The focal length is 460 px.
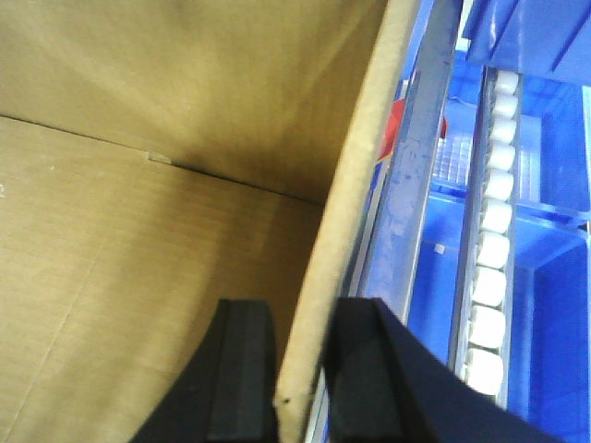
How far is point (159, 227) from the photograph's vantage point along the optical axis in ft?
1.00

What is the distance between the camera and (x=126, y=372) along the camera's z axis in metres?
0.27

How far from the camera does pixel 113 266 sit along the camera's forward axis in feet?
0.96

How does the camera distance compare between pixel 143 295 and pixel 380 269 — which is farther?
pixel 380 269

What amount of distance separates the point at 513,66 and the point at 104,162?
0.43 metres

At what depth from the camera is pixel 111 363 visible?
0.876 feet

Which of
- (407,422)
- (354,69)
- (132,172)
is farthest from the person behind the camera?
(132,172)

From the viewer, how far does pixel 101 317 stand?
0.28m

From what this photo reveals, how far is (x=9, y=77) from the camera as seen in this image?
28.2 centimetres

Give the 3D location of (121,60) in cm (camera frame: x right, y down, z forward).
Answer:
(-9.0, -7.6, 24.0)

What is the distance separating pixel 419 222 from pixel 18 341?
11.80 inches

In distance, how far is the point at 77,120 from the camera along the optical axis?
12.25 inches

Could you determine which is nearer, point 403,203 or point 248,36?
point 248,36

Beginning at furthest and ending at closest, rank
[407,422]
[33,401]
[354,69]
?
[33,401], [354,69], [407,422]

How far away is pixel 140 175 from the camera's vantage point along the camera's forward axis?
32.8 centimetres

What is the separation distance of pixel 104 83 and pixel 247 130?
0.09m

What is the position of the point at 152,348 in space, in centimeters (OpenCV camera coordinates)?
(-8.4, 8.5, 27.3)

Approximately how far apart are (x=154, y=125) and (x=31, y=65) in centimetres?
7.4

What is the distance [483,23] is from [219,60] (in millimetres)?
342

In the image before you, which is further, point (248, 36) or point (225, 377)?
point (248, 36)

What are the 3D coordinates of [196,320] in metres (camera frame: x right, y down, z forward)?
(-0.061, 0.070, 0.282)

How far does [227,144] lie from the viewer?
286 millimetres

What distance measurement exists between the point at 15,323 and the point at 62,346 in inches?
1.27
